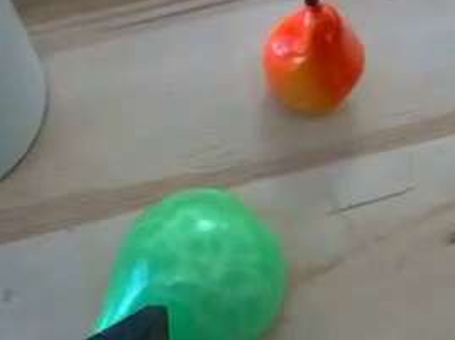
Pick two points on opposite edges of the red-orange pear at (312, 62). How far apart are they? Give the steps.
Real span ≈ 3.2 cm
Endpoints: (302, 111), (326, 4)
Span in pixels = √((326 − 302)² + (111 − 4)²) = 110 px
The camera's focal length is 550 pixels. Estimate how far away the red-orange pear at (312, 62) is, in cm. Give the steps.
Distance = focal length × real span ÷ span in pixels = 550 × 3.2 ÷ 110 = 16.0 cm
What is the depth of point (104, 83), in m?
0.18
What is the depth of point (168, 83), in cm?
18.1
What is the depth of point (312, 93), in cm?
16.6
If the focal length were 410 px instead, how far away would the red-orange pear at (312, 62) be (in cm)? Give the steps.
Distance = focal length × real span ÷ span in pixels = 410 × 3.2 ÷ 110 = 11.9 cm
